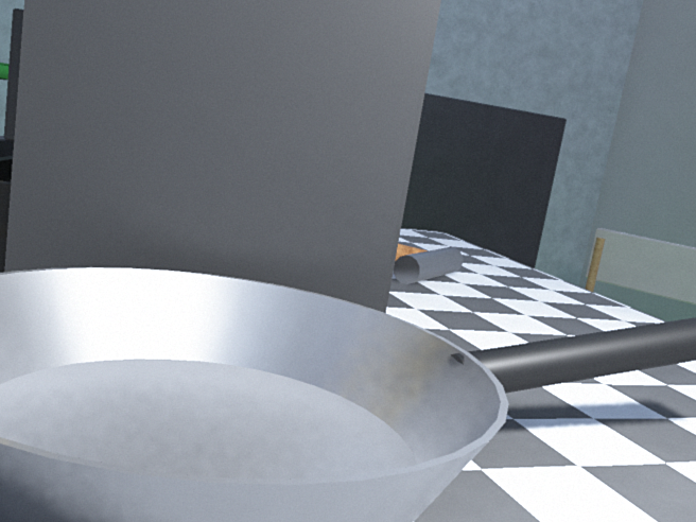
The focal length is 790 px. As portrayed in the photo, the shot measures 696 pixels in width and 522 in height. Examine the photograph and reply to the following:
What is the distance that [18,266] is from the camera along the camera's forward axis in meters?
0.45

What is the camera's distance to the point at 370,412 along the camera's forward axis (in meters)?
0.38

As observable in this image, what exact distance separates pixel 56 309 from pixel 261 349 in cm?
10.5

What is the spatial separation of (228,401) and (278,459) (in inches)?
2.37

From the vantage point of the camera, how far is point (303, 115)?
442 mm

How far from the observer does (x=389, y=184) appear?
1.479ft

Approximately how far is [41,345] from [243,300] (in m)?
0.11

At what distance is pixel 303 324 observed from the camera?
419mm

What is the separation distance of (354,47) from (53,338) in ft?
0.73

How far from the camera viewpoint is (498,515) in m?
0.30

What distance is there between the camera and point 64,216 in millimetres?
450

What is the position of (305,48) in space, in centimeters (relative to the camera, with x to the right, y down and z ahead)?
(-2.4, -11.7, 43.6)

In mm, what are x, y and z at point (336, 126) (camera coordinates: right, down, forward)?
(-6, -75, 444)

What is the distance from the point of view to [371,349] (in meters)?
0.40

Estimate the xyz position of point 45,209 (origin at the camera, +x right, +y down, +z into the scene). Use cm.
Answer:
(-17.4, -3.0, 44.9)

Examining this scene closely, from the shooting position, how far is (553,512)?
1.031 feet

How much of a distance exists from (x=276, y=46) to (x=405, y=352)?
18.4 cm
